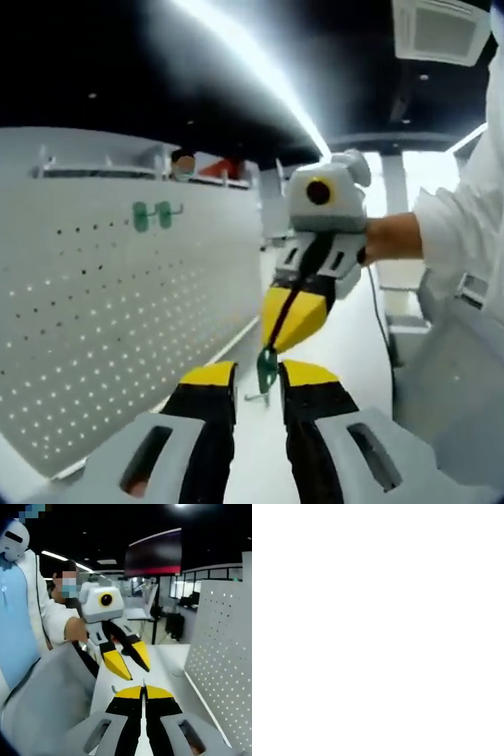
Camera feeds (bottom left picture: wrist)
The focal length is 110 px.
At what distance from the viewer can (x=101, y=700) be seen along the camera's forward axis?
0.973 feet

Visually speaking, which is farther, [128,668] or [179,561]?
[179,561]

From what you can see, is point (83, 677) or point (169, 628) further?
point (169, 628)

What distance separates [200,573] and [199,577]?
24.3 cm

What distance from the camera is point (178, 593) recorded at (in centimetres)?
451.4

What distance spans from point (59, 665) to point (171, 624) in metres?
2.645

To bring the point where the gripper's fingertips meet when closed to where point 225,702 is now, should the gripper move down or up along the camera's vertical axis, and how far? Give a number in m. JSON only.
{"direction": "down", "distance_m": 0.131}

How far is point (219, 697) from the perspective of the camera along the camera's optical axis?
17.9 centimetres

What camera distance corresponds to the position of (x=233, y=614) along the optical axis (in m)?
0.164

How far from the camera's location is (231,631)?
17.5 centimetres

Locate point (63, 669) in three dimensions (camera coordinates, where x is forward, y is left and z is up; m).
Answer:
(0.277, 0.188, -0.112)

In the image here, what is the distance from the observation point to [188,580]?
420.5cm

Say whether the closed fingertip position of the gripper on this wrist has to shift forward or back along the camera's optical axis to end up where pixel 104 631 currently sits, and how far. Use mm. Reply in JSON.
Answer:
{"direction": "forward", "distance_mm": 80}

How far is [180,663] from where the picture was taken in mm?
458

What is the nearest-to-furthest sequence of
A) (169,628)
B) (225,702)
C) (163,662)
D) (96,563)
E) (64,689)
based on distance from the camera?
(225,702) → (64,689) → (163,662) → (169,628) → (96,563)

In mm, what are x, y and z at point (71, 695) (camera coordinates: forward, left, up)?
(258, 169, -188)

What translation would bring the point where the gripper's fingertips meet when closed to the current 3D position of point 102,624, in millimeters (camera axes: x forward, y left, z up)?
(92, 77, 71)

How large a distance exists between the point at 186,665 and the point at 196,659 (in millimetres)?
74

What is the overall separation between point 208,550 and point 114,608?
3.785 m

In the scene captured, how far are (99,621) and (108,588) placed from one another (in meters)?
0.065

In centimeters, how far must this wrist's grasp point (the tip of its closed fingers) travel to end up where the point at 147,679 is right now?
29.5

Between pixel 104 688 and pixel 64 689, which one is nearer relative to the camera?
pixel 64 689

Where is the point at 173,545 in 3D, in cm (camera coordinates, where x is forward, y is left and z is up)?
(48.3, -26.3, 52.4)

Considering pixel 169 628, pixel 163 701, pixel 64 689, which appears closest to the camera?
pixel 163 701

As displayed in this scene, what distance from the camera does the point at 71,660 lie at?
31.5cm

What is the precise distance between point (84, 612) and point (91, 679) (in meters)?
0.275

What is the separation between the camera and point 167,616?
270.1 centimetres
